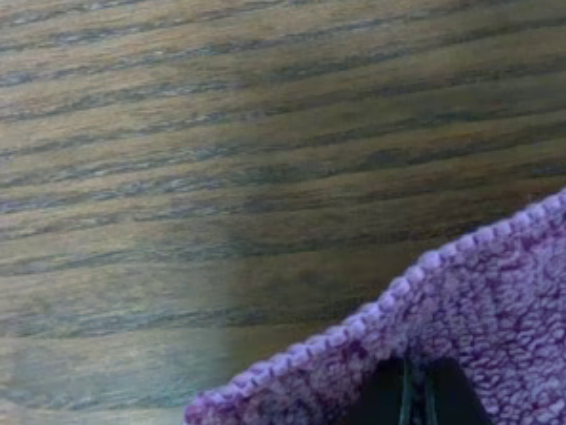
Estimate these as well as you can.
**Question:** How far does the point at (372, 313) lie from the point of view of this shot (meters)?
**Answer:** 0.098 meters

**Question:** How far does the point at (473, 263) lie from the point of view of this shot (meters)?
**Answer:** 0.094 meters

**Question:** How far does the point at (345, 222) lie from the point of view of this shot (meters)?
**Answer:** 0.102 meters

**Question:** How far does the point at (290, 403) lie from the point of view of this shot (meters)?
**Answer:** 0.104 meters

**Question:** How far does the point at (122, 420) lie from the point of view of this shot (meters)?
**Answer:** 0.113 meters

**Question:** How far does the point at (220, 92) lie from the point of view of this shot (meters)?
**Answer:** 0.106 meters

